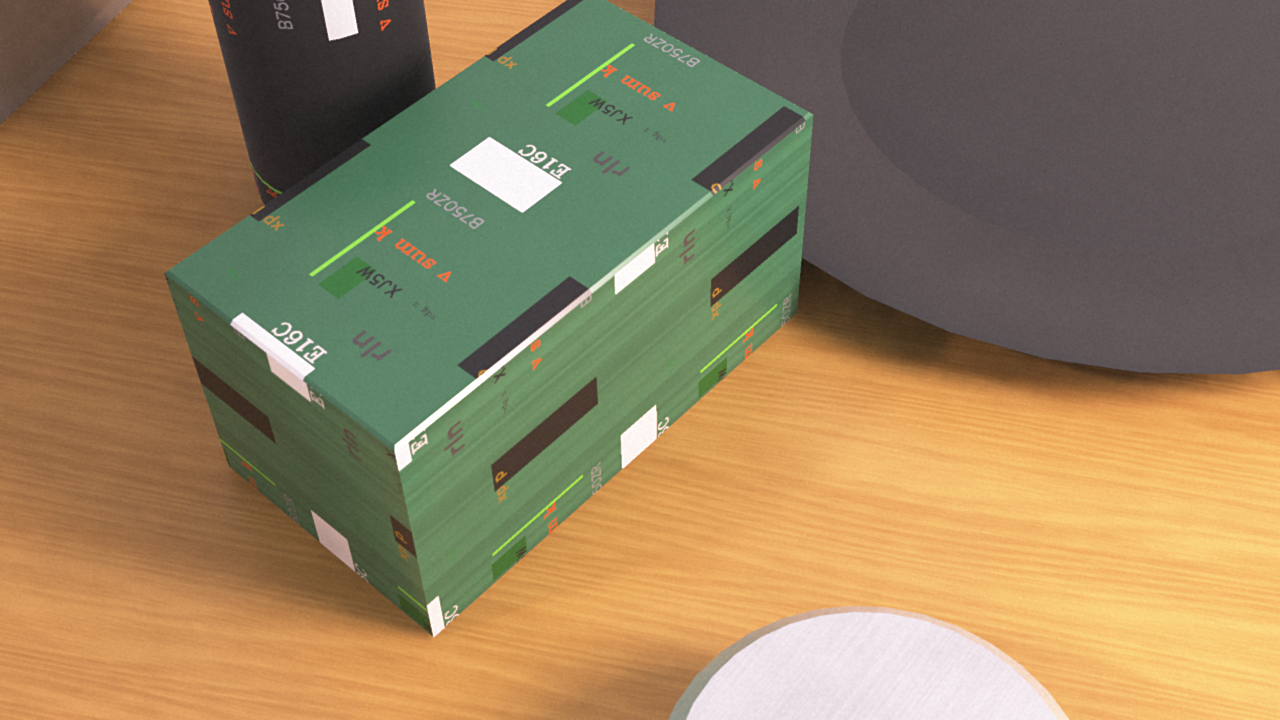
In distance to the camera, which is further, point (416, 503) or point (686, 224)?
point (686, 224)

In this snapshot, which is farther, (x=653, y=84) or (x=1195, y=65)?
(x=1195, y=65)

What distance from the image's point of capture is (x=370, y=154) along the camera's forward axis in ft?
1.235

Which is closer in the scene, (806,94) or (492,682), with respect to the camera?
(492,682)

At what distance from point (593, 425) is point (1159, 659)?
0.136 meters

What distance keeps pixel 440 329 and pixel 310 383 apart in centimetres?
2.9

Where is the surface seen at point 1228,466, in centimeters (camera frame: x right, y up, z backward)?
(14.2, -2.6, -40.3)

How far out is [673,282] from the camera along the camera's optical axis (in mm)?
374

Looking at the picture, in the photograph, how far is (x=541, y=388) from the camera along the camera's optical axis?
0.353m

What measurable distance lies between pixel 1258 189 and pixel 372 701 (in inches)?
10.86

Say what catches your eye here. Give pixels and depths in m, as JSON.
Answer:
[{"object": "box", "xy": [499, 298], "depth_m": 0.347}]

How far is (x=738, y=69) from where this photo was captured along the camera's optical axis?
48.1cm

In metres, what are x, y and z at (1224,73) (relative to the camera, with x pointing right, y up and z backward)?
(0.172, 0.084, -0.491)

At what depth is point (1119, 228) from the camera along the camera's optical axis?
17.71 inches

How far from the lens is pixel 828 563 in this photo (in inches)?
15.20

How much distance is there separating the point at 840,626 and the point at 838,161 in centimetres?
16.8

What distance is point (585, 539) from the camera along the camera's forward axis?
1.285 feet

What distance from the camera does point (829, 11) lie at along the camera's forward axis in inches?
20.07
